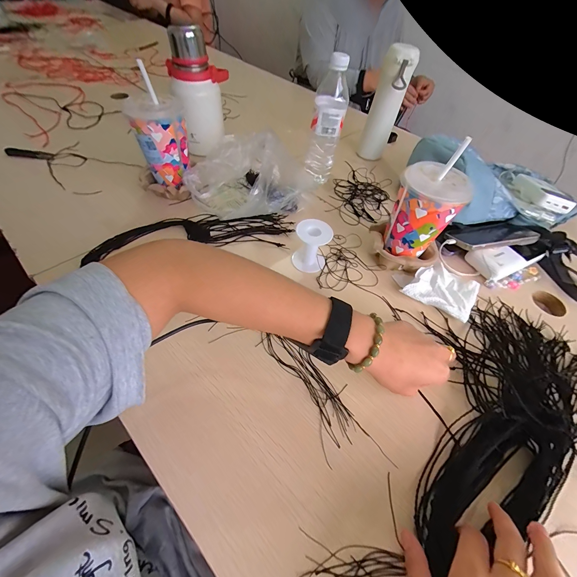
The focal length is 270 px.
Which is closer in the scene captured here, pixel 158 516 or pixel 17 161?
pixel 158 516

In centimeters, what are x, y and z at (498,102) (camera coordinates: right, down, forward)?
(101.0, -89.5, 129.4)

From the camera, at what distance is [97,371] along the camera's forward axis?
18.0cm

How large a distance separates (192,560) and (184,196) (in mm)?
561

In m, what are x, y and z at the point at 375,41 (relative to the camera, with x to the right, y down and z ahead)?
(0.344, -0.977, 1.061)

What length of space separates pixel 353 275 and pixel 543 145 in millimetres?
1578

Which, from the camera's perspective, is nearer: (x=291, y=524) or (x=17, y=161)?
(x=291, y=524)

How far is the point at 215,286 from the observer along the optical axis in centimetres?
23.4

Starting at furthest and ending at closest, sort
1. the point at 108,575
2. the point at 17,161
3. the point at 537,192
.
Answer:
the point at 17,161, the point at 537,192, the point at 108,575

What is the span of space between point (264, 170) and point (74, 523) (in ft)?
1.461

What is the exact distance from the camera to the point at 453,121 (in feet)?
4.575

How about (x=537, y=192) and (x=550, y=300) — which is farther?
(x=537, y=192)

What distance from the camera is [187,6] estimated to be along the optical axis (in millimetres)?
1636

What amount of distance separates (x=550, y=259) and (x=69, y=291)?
0.718 metres

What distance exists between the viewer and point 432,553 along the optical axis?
24.8cm

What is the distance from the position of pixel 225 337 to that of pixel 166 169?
1.106ft

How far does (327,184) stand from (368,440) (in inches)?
20.71

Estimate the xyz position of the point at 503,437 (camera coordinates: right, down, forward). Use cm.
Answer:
(23.7, 16.4, 29.6)

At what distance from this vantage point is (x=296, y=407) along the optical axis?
12.62 inches

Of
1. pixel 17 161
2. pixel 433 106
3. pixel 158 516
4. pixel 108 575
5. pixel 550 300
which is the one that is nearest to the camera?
pixel 108 575

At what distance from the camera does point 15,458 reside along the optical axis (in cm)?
14.2

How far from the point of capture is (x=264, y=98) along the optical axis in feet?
3.308

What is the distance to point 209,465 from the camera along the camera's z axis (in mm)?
280
